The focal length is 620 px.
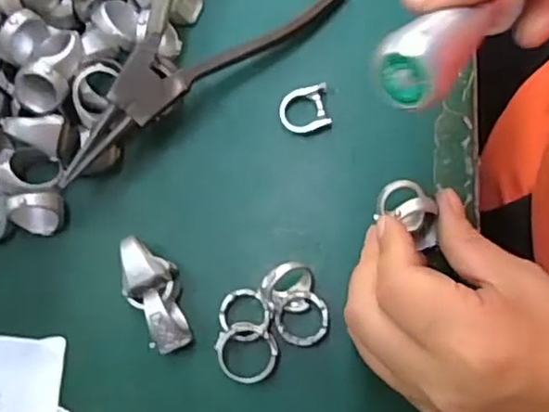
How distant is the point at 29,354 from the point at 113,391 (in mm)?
44

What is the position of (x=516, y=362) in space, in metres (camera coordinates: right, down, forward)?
(0.083, 0.054, 0.208)

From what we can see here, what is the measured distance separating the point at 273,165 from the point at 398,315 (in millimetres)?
106

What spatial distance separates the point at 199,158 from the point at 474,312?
0.15 m

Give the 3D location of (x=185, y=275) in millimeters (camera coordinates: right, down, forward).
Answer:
(-42, 32, 290)

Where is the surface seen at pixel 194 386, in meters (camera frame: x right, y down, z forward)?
(-0.036, 0.081, 0.278)

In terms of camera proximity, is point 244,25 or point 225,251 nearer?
point 225,251

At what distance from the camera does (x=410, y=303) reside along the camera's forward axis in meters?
0.22

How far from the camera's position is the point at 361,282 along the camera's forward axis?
0.25 m

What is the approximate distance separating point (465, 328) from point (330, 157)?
11.7cm

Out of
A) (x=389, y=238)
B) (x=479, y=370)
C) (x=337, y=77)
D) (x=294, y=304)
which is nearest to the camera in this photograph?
(x=479, y=370)

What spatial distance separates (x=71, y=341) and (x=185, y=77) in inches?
5.29

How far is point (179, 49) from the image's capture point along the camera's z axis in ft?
1.04

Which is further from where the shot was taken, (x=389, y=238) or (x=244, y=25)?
(x=244, y=25)

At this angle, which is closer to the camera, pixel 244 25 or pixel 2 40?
pixel 2 40

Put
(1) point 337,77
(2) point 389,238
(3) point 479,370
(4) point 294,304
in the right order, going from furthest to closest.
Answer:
(1) point 337,77 > (4) point 294,304 > (2) point 389,238 > (3) point 479,370

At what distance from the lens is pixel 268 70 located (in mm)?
315

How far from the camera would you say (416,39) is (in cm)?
16.3

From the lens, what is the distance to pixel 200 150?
0.31m

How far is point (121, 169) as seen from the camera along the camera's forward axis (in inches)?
12.17

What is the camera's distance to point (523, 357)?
0.21 metres

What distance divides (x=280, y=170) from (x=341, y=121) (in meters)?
0.04

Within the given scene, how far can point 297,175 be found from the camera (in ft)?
0.98
